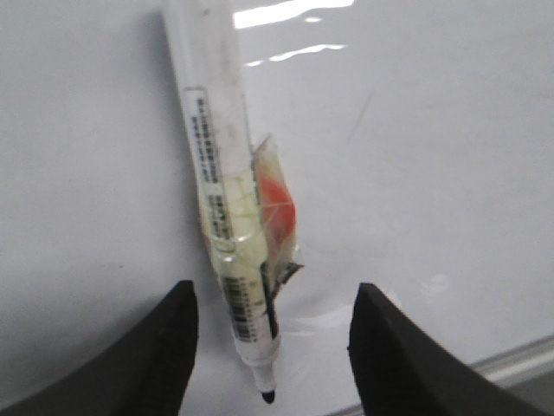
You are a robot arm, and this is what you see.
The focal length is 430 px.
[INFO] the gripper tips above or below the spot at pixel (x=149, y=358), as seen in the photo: above
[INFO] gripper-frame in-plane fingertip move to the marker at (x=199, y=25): left: 0.018 m / up: 0.073 m
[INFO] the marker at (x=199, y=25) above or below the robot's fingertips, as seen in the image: above
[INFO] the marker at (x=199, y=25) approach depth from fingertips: 0.014 m
